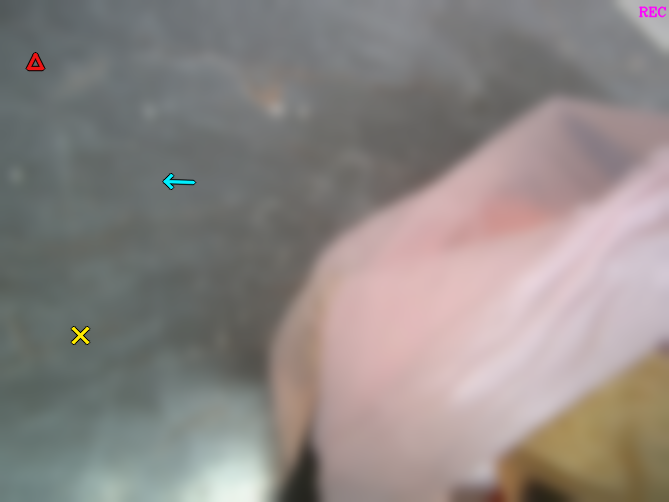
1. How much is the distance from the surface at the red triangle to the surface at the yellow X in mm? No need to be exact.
107
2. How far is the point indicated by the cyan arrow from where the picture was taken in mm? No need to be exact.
129
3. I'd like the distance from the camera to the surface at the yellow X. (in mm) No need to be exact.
115
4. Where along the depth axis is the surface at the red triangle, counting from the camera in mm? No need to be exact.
116
